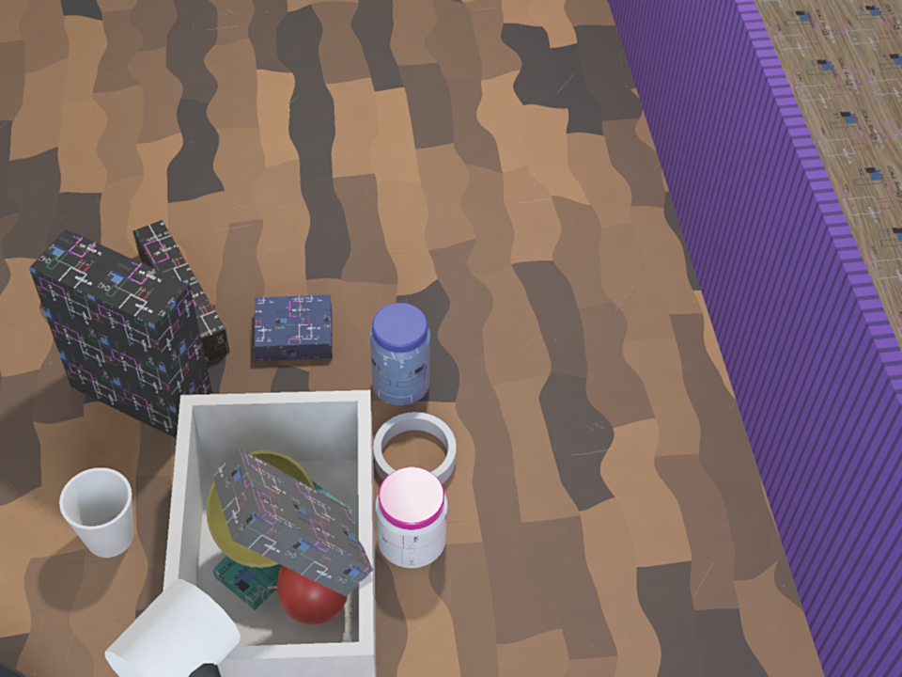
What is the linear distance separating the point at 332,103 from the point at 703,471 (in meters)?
0.742

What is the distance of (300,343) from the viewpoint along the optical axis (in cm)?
158.6

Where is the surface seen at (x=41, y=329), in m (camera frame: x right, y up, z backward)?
(-0.493, 0.011, -1.629)

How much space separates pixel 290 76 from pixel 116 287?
0.618 meters

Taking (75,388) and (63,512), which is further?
(75,388)

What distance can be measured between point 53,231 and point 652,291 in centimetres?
76.4

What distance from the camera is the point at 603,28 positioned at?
1.984m

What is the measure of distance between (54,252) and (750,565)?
0.811 meters

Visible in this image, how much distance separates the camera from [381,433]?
1520mm

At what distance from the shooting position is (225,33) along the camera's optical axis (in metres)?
1.961

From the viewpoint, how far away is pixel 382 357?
1.501 meters

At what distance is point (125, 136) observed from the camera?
182.9 cm

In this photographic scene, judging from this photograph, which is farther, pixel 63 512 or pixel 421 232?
pixel 421 232

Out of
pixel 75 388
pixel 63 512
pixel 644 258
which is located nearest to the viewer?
pixel 63 512

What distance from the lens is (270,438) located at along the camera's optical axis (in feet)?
4.858

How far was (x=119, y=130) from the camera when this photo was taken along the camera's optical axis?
1837mm

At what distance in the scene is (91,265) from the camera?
140.8 centimetres

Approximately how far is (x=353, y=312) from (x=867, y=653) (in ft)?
2.364

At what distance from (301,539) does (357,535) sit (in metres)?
0.101

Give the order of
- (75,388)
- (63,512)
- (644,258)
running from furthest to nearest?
(644,258)
(75,388)
(63,512)

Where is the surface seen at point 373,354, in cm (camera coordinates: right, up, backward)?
(-8.7, -1.7, -151.6)

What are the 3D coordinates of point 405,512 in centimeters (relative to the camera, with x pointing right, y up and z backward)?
(-4.6, -17.8, -137.8)
